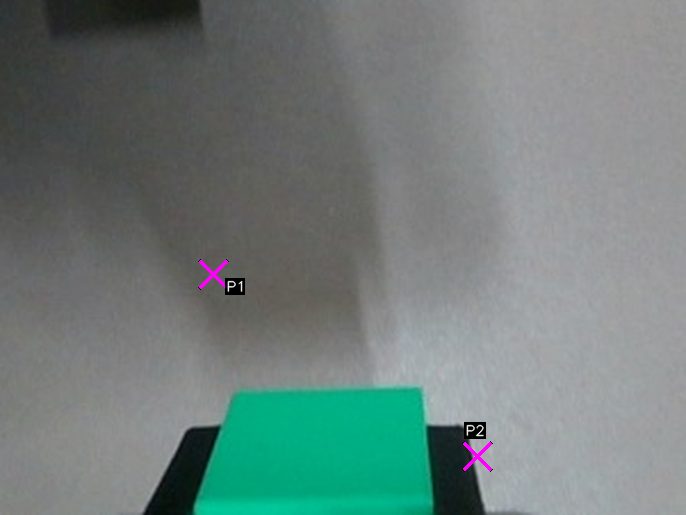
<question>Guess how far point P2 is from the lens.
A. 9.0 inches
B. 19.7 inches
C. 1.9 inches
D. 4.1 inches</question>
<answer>A</answer>
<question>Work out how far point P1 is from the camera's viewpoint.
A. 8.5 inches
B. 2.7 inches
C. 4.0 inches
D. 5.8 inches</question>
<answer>A</answer>
